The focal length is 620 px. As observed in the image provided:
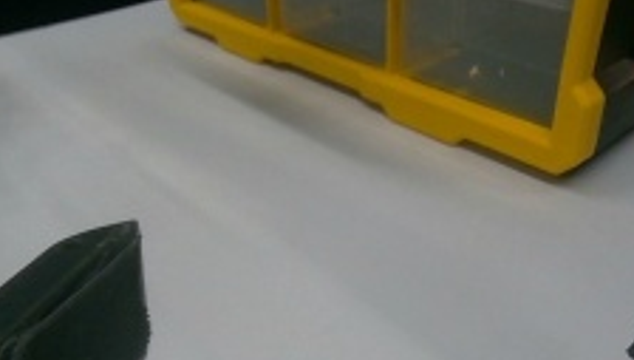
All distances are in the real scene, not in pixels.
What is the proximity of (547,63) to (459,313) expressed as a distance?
0.457 feet

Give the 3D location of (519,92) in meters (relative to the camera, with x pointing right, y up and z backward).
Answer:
(0.108, 0.046, -0.326)

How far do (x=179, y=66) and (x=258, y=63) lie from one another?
0.063 metres

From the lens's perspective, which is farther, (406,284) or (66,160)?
(66,160)

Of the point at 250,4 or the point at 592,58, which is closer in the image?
the point at 592,58

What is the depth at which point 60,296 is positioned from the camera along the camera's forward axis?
7.4cm

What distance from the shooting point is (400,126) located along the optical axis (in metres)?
0.385

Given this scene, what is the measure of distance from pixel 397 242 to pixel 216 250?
0.280 ft

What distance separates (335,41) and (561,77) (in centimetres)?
17.6

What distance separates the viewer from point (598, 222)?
0.952 feet

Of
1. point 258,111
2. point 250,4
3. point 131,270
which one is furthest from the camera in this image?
point 250,4

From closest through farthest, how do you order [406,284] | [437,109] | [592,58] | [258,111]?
[406,284], [592,58], [437,109], [258,111]

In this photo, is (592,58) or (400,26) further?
(400,26)

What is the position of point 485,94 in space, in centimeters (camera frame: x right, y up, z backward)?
(9.4, 4.7, -34.3)

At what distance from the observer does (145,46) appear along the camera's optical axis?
1.753 ft

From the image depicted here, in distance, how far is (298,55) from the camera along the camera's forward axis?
44.7 centimetres

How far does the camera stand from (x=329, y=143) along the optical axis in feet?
1.223

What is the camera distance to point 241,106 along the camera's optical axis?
42.3 cm

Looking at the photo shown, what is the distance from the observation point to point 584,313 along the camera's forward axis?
0.788ft

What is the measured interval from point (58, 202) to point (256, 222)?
0.113 m

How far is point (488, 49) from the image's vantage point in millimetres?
331

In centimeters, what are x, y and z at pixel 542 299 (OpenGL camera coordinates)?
(9.4, -4.9, -24.9)

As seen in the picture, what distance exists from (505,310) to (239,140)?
0.659 feet
